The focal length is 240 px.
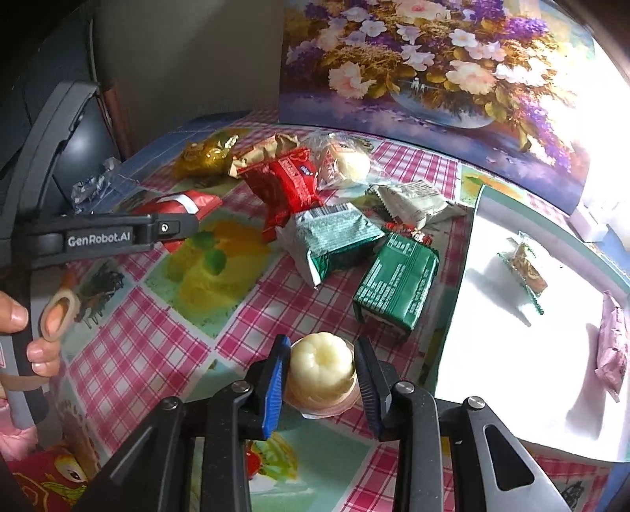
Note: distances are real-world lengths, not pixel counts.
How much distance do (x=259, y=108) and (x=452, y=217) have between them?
58.0 centimetres

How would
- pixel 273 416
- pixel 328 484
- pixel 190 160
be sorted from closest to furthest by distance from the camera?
pixel 273 416 → pixel 328 484 → pixel 190 160

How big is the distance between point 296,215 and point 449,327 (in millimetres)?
137

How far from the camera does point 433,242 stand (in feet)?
0.655

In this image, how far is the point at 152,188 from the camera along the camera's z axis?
31.3cm

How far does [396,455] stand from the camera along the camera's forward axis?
0.105 metres

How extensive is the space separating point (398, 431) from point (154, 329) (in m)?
0.188

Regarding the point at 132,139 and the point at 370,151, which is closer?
the point at 370,151

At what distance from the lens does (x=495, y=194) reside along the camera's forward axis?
0.656ft

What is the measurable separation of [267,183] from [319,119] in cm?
27.9

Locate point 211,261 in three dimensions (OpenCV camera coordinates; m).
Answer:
(-0.096, -0.014, 0.202)

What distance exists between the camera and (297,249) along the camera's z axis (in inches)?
6.98

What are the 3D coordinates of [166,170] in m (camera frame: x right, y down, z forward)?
(-0.281, -0.197, 0.351)

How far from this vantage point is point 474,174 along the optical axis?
275 millimetres

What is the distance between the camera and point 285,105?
1.282ft

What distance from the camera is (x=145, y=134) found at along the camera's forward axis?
2.817 feet

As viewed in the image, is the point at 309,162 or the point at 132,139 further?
the point at 132,139

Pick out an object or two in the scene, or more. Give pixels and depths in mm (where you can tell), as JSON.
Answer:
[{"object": "small clear-wrapped snack", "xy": [528, 268]}, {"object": "pale yellow jelly cup", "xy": [321, 364], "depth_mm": 95}, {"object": "silver-green packet", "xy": [331, 240], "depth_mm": 167}, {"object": "pink packet", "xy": [612, 347]}, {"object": "green-rimmed white tray", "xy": [473, 221], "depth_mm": 173}, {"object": "red packet", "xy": [284, 185], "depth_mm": 192}]
